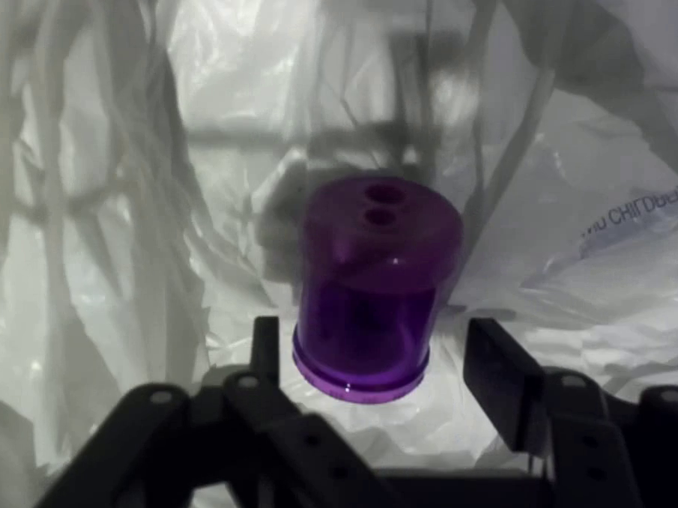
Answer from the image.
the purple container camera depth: 152 millimeters.
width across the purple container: 40 millimeters.
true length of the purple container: 70 millimeters.
